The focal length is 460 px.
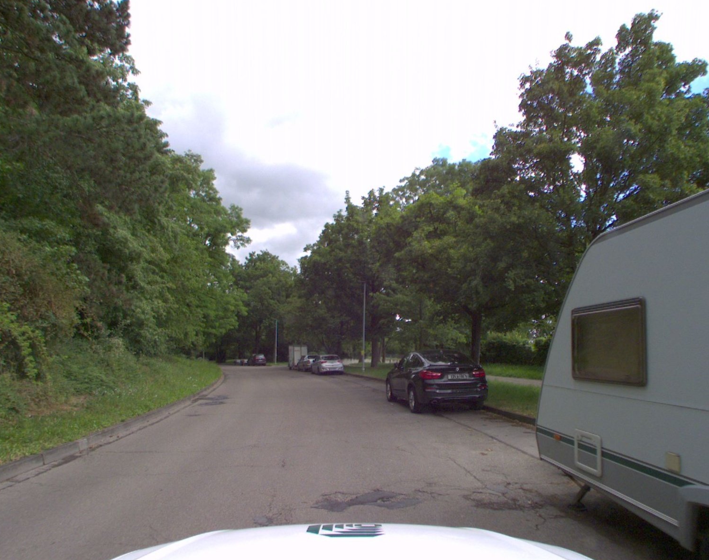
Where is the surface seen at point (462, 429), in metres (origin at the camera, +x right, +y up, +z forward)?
(2.11, -2.92, 8.77)

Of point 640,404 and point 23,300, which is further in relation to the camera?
point 23,300

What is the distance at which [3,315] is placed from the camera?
23.0ft

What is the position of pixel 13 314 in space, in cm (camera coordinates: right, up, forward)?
(-553, -57, 724)

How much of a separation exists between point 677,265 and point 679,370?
0.65 meters

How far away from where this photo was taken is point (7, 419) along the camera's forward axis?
7.29m

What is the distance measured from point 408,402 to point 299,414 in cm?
396

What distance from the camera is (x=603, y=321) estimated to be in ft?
12.8

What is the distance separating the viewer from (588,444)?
150 inches

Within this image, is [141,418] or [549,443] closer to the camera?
[549,443]

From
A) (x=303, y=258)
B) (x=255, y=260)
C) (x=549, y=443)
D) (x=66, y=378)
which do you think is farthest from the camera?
(x=255, y=260)

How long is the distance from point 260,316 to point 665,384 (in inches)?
2393

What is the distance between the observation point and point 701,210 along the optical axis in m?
2.88

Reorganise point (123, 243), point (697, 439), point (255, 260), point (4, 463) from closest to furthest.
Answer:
point (697, 439) < point (4, 463) < point (123, 243) < point (255, 260)

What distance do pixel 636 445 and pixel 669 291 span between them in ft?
3.60

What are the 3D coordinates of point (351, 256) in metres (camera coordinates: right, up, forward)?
(-0.26, 1.34, 30.44)

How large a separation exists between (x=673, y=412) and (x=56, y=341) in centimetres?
1071

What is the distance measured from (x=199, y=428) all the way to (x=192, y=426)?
63 centimetres

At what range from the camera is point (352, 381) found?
24545 mm

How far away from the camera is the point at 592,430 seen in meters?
3.78

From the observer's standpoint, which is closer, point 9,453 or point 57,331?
point 9,453

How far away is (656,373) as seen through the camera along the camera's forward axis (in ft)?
10.3

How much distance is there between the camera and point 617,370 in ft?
11.7
